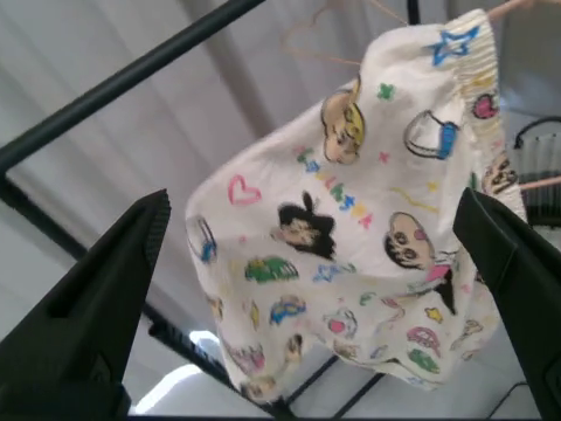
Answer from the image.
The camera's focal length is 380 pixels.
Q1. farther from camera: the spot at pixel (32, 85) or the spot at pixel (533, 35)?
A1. The spot at pixel (533, 35)

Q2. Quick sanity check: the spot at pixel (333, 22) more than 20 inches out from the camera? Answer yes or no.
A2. Yes

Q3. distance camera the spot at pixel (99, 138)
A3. 33.9 inches

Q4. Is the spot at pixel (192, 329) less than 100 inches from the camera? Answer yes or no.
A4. Yes

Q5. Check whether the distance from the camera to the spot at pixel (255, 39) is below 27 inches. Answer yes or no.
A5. No

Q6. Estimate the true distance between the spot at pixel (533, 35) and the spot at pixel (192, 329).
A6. 67.4 inches

